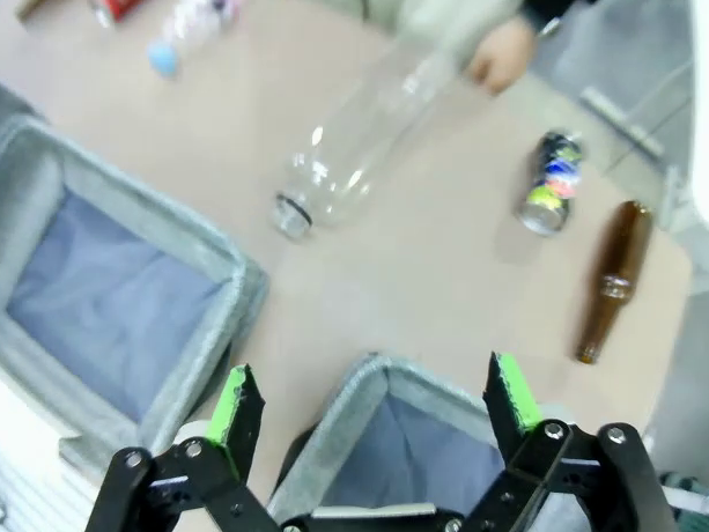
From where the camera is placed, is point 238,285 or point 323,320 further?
point 323,320

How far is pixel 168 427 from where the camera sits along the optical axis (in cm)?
27.0

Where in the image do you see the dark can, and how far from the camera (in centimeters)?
[551, 183], 39.6 centimeters

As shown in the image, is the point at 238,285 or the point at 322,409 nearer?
the point at 238,285

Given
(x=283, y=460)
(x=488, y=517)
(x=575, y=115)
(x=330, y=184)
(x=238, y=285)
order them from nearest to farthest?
1. (x=488, y=517)
2. (x=238, y=285)
3. (x=283, y=460)
4. (x=330, y=184)
5. (x=575, y=115)

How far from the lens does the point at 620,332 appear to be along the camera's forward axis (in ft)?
1.364

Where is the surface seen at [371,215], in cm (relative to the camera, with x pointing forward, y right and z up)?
(41.3, 1.7, 4.9)

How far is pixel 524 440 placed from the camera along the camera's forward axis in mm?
94

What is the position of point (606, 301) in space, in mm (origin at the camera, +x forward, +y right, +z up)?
(388, 264, -36)

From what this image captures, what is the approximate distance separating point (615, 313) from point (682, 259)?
191 millimetres

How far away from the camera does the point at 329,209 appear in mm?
410

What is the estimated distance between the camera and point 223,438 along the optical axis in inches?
4.02

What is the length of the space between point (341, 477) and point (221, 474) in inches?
11.86

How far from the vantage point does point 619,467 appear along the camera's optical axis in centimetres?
7.5

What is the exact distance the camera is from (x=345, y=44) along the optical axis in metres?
0.455

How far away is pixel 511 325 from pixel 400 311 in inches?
4.59

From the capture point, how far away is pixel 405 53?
0.460 m

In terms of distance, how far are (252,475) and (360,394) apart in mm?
131
